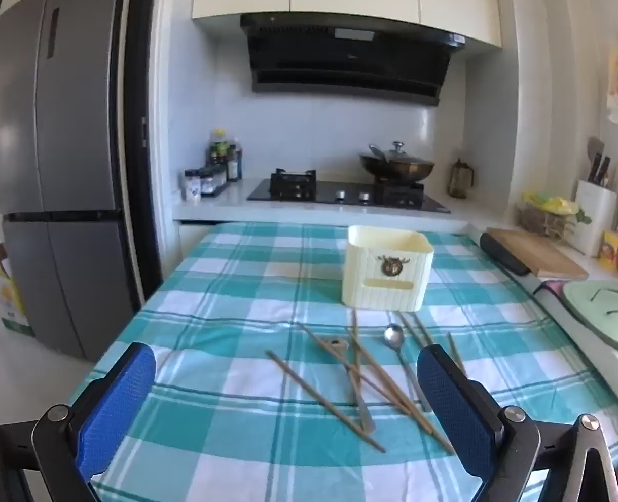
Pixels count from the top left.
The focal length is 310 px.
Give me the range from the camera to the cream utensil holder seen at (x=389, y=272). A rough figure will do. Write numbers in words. fifty-five centimetres
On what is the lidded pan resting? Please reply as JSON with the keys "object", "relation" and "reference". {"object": "lidded pan", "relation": "on", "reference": "stove"}
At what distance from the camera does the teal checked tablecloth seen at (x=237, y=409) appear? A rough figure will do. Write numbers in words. thirty-five centimetres
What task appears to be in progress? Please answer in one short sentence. The gripper appears to be about to gather the scattered utensils and place them in the cream container.
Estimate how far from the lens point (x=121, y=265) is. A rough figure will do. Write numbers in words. one hundred centimetres
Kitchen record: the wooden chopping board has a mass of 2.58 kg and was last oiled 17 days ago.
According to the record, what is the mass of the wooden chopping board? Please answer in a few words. 2.58 kg
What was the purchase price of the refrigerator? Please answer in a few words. Cannot be determined from the photo.
